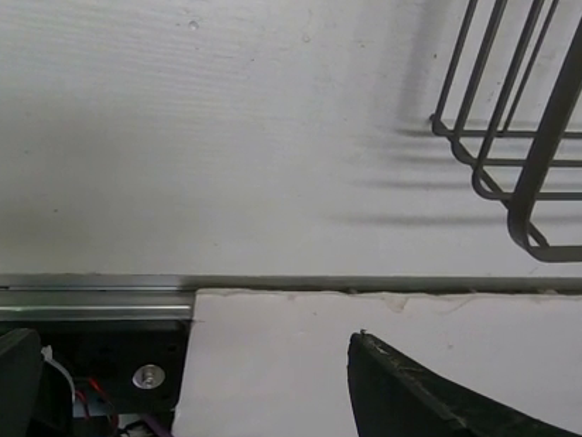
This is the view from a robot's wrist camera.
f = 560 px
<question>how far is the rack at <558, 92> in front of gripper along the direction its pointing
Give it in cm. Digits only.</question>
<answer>8.0</answer>
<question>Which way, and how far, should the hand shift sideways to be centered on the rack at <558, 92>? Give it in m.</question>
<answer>right by 0.118</answer>
